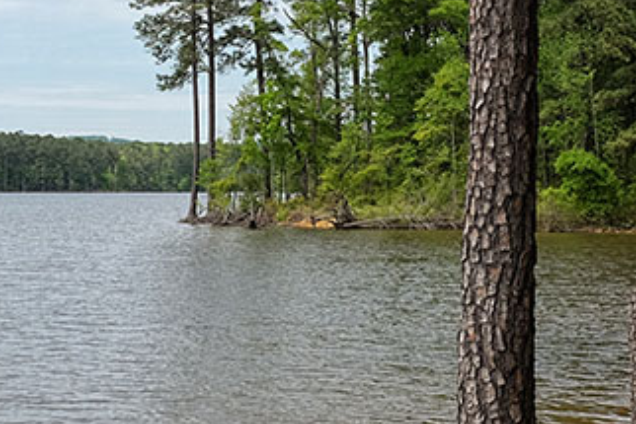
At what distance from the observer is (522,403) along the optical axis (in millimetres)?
6694

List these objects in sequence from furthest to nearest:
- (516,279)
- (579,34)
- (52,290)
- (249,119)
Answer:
(249,119) > (579,34) > (52,290) > (516,279)

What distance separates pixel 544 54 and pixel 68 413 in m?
39.0

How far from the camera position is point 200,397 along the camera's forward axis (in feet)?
49.6

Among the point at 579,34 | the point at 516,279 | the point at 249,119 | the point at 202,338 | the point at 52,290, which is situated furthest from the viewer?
the point at 249,119

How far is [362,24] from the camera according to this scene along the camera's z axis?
196 feet

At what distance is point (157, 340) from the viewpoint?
20.4 metres

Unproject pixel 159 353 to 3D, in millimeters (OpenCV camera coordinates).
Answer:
(-2464, 2203, 18758)

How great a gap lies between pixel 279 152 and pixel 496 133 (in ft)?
177

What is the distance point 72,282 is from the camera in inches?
1259

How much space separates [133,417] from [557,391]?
525 centimetres

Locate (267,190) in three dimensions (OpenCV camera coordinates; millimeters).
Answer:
(-2552, -1070, 61606)

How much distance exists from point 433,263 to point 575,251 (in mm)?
5806

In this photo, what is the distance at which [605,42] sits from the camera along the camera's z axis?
45.9 meters

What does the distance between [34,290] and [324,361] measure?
1375 centimetres

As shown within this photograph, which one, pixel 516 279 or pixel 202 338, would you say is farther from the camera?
pixel 202 338

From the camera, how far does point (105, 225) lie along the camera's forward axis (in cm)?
7428

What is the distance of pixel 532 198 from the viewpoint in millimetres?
6720

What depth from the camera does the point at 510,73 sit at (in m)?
6.70

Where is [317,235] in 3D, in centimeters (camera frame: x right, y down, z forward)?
(-6, 100, 5109)

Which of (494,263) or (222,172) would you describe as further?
(222,172)

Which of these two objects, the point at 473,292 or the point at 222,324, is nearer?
the point at 473,292

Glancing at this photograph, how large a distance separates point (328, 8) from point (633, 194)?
18852mm
